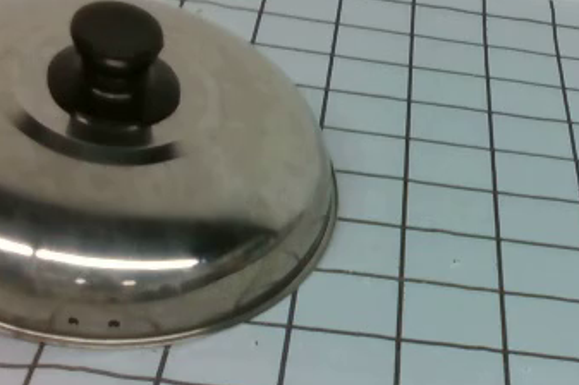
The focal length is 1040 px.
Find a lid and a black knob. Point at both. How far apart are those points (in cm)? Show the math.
Lid: pixel (110, 174), depth ≈ 44.3 cm
Black knob: pixel (110, 79), depth ≈ 44.4 cm
Gap across the image ≈ 4.0 cm
Depth gap = 44.4 - 44.3 = 0.1 cm
Distance = √(gap across the image² + depth gap²) = √(4.0² + 0.1²) = 4.0 cm
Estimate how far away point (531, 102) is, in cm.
65.9
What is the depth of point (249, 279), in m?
0.47
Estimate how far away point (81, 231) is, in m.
0.43
